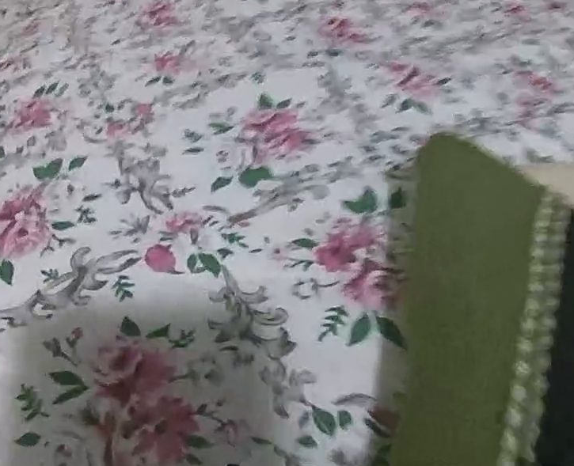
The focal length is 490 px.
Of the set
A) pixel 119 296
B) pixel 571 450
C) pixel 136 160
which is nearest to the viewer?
pixel 571 450

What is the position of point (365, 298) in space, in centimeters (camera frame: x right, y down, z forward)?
(2.7, 2.3, 16.7)

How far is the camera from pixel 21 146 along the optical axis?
0.765ft

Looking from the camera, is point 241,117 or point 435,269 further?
point 241,117

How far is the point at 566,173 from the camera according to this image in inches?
8.36

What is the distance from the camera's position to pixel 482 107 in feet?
0.922

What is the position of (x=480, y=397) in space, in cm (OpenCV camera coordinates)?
(5.0, 4.2, 11.3)

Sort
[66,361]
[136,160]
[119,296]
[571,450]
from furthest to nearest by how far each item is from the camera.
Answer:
[136,160] → [119,296] → [66,361] → [571,450]

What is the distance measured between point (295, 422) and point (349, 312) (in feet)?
0.149

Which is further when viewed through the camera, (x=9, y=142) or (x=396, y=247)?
(x=9, y=142)

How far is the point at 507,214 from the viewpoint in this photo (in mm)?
156

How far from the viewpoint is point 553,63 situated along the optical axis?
14.05 inches

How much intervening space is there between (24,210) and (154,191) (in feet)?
0.203

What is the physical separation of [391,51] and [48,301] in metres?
0.276

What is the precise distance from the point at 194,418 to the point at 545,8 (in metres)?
0.550

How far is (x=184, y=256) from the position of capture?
0.178 m

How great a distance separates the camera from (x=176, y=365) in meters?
0.144

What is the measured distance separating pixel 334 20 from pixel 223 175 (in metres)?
0.217

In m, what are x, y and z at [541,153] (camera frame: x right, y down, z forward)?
(0.142, -0.053, 0.253)

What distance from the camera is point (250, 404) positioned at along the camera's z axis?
136 mm

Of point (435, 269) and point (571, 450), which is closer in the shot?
point (571, 450)

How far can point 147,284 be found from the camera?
0.167 meters
